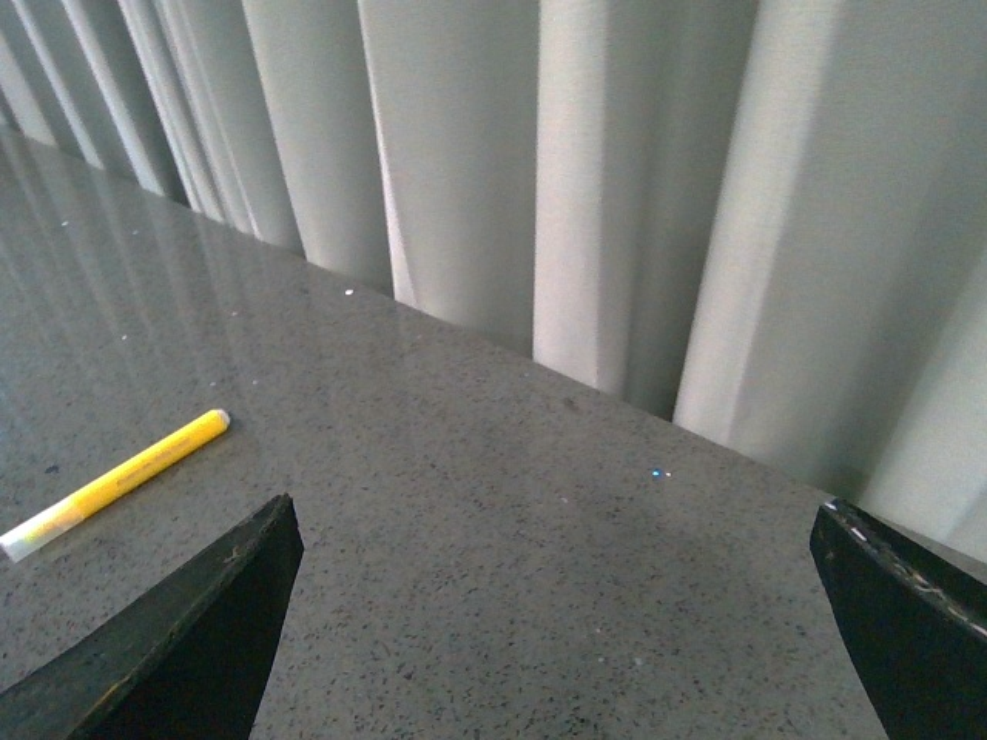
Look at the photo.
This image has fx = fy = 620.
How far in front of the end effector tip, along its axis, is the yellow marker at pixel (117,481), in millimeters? about 204 millimeters
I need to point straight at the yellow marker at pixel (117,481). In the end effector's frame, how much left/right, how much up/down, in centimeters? 23.1 centimeters to the left and 16.4 centimeters down
